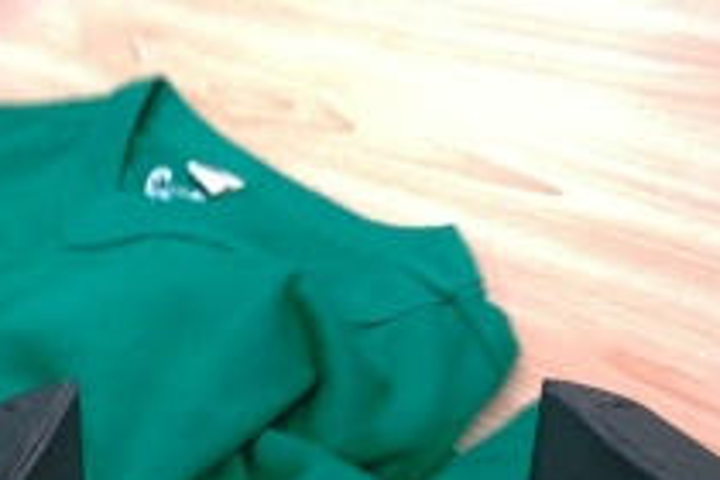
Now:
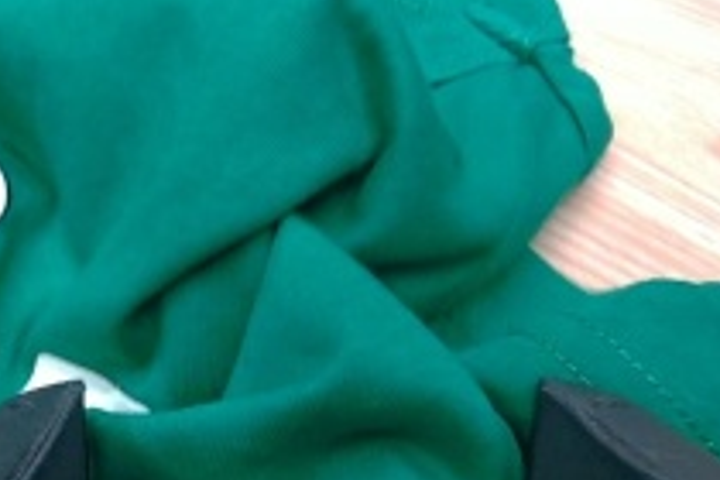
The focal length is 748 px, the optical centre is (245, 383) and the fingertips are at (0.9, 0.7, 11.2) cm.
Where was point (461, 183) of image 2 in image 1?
[389, 403]
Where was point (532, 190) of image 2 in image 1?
[447, 405]
